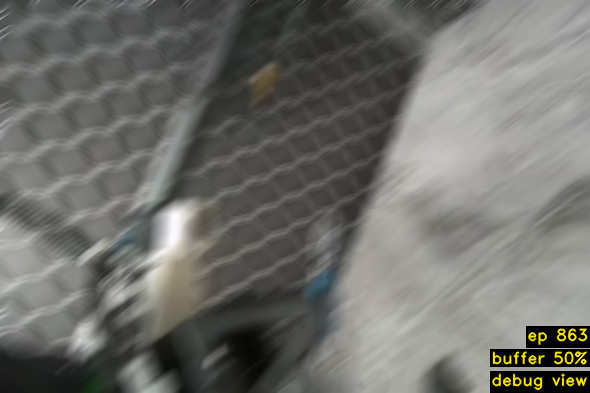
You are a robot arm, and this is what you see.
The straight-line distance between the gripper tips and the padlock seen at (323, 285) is 0.099 meters.
